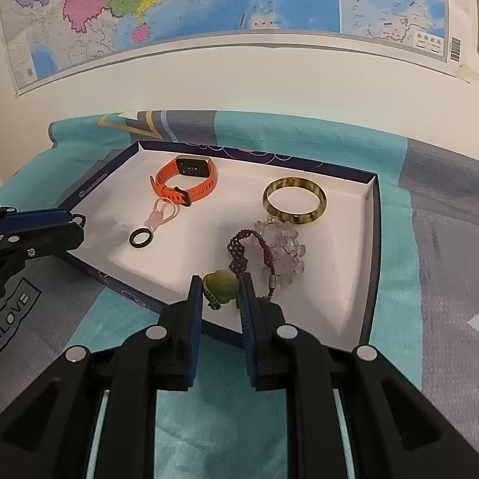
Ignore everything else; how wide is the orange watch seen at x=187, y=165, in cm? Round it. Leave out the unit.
7
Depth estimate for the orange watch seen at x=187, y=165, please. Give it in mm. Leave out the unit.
294
